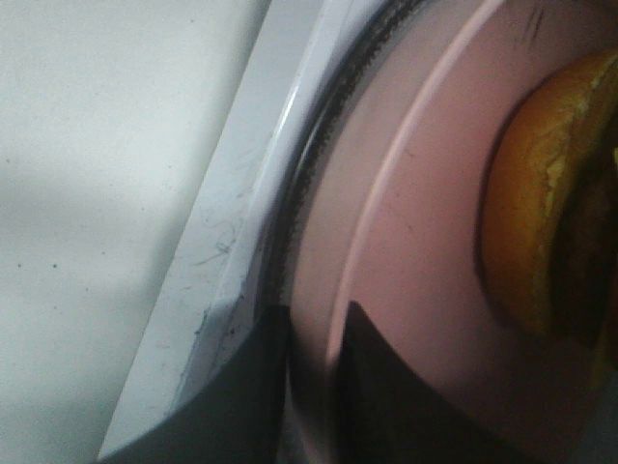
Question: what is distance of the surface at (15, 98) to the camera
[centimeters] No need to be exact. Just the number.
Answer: 13

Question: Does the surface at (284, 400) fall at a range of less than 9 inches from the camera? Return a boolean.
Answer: true

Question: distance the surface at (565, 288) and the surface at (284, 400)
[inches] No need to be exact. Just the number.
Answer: 4

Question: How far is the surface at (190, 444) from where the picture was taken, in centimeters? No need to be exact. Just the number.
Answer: 6

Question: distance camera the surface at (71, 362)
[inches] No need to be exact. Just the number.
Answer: 6

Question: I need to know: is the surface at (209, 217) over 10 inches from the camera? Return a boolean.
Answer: false

